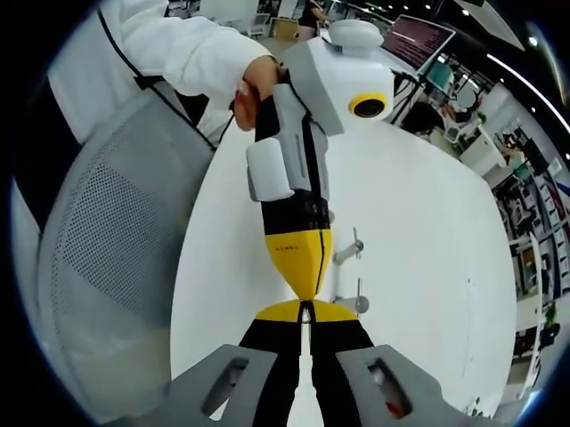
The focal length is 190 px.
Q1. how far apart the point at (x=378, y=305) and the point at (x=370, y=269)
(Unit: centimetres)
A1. 5.8

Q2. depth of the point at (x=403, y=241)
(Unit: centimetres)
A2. 30.0

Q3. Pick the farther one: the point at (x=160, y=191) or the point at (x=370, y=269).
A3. point at (x=370, y=269)

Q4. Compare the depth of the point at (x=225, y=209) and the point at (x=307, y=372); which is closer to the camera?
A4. point at (x=307, y=372)

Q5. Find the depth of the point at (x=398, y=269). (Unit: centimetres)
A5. 27.3

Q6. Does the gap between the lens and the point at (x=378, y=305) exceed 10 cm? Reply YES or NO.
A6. YES

